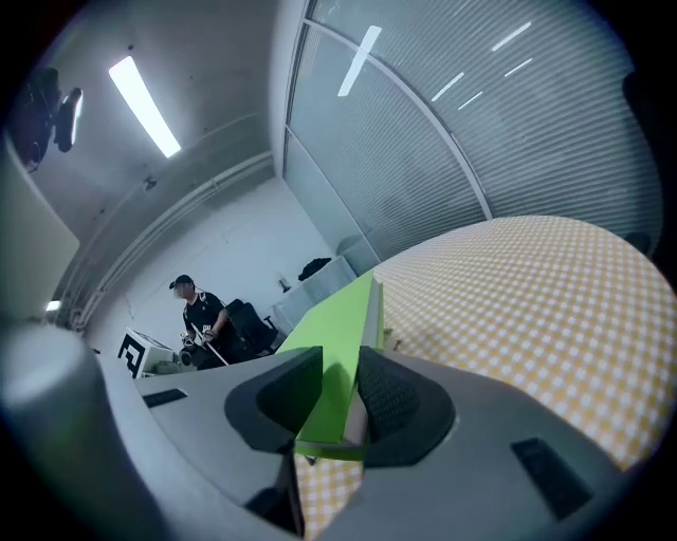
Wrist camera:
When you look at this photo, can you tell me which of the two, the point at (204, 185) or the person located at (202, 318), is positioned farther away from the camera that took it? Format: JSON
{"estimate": "point at (204, 185)"}

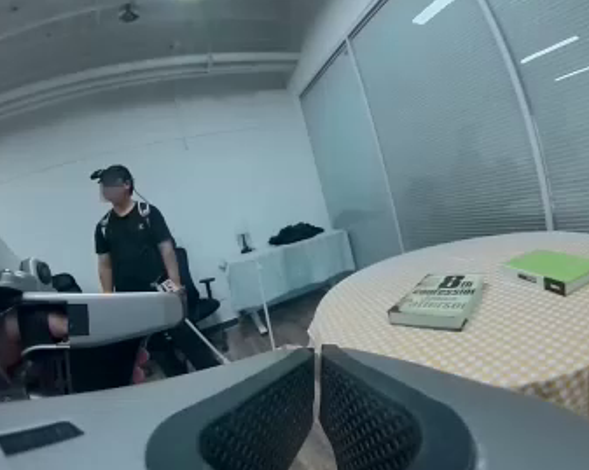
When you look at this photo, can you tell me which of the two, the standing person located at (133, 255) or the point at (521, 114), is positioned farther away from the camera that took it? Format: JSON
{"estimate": "standing person located at (133, 255)"}

